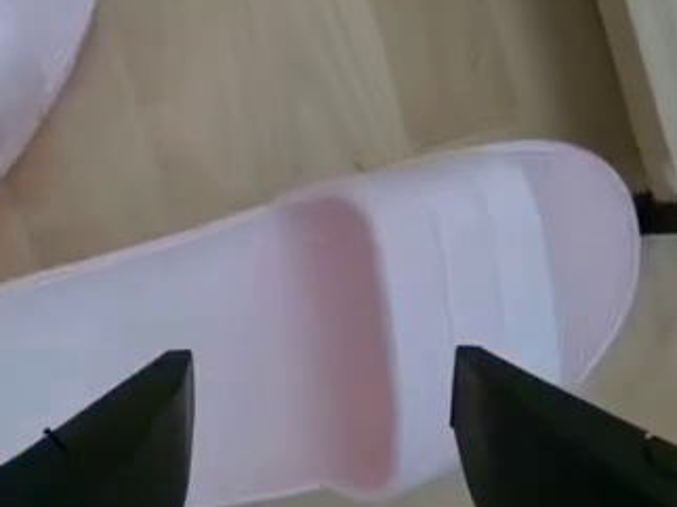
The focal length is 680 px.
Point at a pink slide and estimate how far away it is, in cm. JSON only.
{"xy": [324, 295], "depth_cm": 20.5}
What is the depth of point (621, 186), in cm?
24.3
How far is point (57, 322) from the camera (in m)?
0.20
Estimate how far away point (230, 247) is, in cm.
21.6
